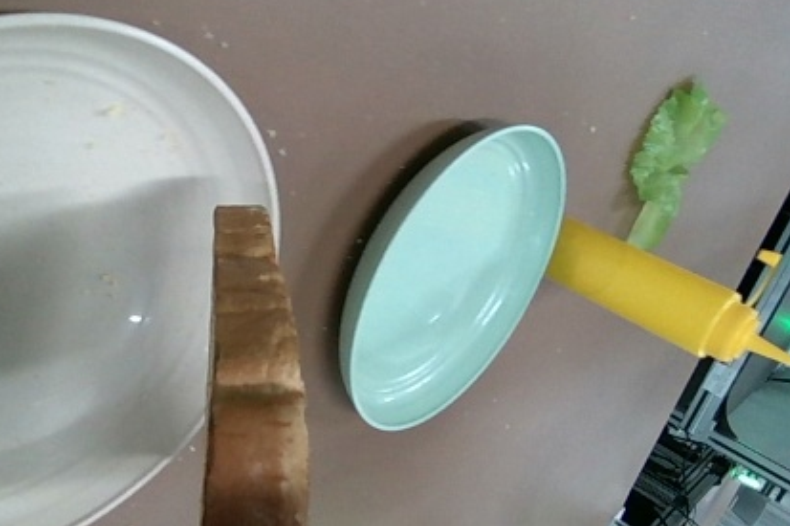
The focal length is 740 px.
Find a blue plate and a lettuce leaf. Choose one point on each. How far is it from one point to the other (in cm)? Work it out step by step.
Blue plate: pixel (456, 257), depth ≈ 47.2 cm
Lettuce leaf: pixel (685, 127), depth ≈ 65.1 cm
Gap in the image plane ≈ 27.1 cm
Depth gap = 65.1 - 47.2 = 17.9 cm
Straight-line distance = √(gap in the image plane² + depth gap²) = √(27.1² + 17.9²) = 32.5 cm
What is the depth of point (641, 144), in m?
0.626
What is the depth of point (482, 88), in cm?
41.3
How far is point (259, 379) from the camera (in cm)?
13.7
